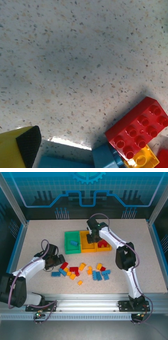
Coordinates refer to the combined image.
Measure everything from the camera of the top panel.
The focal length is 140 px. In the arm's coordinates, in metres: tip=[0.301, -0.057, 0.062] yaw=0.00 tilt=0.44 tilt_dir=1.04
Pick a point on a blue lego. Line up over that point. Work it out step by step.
Blue lego: pixel (104, 157)
Spot straight below the gripper: (93, 111)
Offset right in the image ~ 0.008 m
Offset up in the image ~ -0.042 m
Image right, in the arm's axes = (cos(yaw), sin(yaw)) = (cos(0.00), sin(0.00)) = (1.000, 0.000)
Image up, in the arm's axes = (-sin(yaw), cos(yaw)) = (0.000, 1.000)
Move = offset right * image right + offset up * image up = 0.008 * (1.000, 0.000) + (-0.042) * (0.000, 1.000) = (0.008, -0.042) m
Goal = tip + move = (0.301, -0.057) + (0.008, -0.042) = (0.309, -0.099) m
Length of the move = sqrt(0.008**2 + (-0.042)**2) = 0.043 m
Lined up already (within 0.02 m)? 0.043 >= 0.02, so no
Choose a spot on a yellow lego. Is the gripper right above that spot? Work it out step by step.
Yellow lego: pixel (141, 160)
Spot straight below the gripper: (93, 111)
Offset right in the image ~ 0.053 m
Offset up in the image ~ -0.058 m
Image right, in the arm's axes = (cos(yaw), sin(yaw)) = (cos(0.00), sin(0.00)) = (1.000, 0.000)
Image up, in the arm's axes = (-sin(yaw), cos(yaw)) = (0.000, 1.000)
Move = offset right * image right + offset up * image up = 0.053 * (1.000, 0.000) + (-0.058) * (0.000, 1.000) = (0.053, -0.058) m
Goal = tip + move = (0.301, -0.057) + (0.053, -0.058) = (0.354, -0.115) m
Length of the move = sqrt(0.053**2 + (-0.058)**2) = 0.079 m
Lined up (within 0.02 m)? 0.079 >= 0.02, so no
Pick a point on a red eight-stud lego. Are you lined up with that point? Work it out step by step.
Red eight-stud lego: pixel (139, 128)
Spot straight below the gripper: (93, 111)
Offset right in the image ~ 0.044 m
Offset up in the image ~ -0.015 m
Image right, in the arm's axes = (cos(yaw), sin(yaw)) = (cos(0.00), sin(0.00)) = (1.000, 0.000)
Image up, in the arm's axes = (-sin(yaw), cos(yaw)) = (0.000, 1.000)
Move = offset right * image right + offset up * image up = 0.044 * (1.000, 0.000) + (-0.015) * (0.000, 1.000) = (0.044, -0.015) m
Goal = tip + move = (0.301, -0.057) + (0.044, -0.015) = (0.345, -0.072) m
Length of the move = sqrt(0.044**2 + (-0.015)**2) = 0.046 m
Lined up (within 0.02 m)? 0.046 >= 0.02, so no
